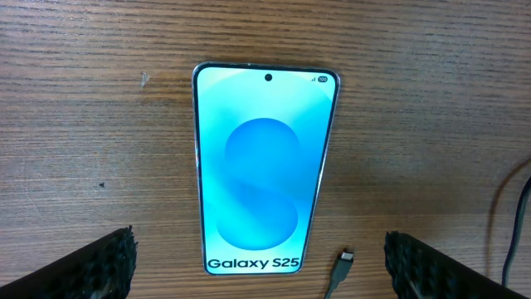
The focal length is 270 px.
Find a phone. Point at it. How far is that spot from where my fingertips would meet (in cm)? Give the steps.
Where the fingertips would meet: pixel (263, 245), depth ≈ 9.5 cm
Phone: pixel (264, 105), depth ≈ 13.3 cm
Ahead = object depth − fingertip depth = 13.3 − 9.5 = 3.8 cm
Right of the fingertips ≈ 0.0 cm
Down from the fingertips ≈ -5.6 cm
Distance = √(ahead² + right² + down²) = √(3.8² + 0.0² + (-5.6)²) = 6.8 cm
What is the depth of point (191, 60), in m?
0.13
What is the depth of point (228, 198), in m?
0.16
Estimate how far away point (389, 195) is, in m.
0.18
